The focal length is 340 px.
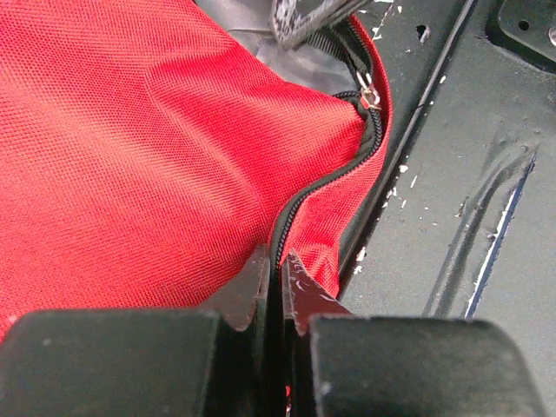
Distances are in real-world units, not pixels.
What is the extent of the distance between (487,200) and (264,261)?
0.125 metres

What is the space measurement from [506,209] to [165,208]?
0.543 feet

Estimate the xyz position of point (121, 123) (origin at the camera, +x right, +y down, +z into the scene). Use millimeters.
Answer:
(-61, -34, 130)

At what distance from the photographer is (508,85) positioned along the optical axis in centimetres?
18.3

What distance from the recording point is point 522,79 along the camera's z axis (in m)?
0.184

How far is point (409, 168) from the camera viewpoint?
171 mm

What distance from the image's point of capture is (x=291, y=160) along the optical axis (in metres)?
0.142

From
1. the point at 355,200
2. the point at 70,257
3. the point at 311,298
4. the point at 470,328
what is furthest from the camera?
the point at 355,200

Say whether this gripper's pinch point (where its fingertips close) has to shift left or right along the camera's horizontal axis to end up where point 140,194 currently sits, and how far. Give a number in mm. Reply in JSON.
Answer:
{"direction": "left", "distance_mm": 51}

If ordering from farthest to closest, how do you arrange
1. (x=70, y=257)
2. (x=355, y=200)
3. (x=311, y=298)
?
(x=355, y=200), (x=70, y=257), (x=311, y=298)

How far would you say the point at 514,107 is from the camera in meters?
0.181

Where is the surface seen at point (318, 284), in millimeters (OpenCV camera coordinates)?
(12, 21, 100)

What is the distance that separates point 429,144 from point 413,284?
2.83 inches

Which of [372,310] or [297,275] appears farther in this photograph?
[372,310]

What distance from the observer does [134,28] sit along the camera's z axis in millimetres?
135

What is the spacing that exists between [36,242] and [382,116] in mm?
144

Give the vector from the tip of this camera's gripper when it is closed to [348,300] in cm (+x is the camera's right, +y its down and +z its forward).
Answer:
(3.4, 2.2, 0.9)

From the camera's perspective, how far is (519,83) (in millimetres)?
183

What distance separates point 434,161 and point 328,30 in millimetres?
83

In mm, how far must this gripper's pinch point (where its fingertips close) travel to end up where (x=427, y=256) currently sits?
76

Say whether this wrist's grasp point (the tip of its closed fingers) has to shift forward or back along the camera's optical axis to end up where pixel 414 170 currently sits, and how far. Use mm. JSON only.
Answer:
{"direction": "forward", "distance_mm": 22}

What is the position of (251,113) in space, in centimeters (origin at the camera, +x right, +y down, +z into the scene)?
(-1.1, -4.0, 13.9)

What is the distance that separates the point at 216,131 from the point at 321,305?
0.286 feet

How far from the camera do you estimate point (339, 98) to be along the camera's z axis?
14.7 centimetres

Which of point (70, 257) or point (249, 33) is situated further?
point (249, 33)

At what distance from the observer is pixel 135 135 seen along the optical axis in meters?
0.131

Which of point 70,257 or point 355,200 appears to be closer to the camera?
point 70,257
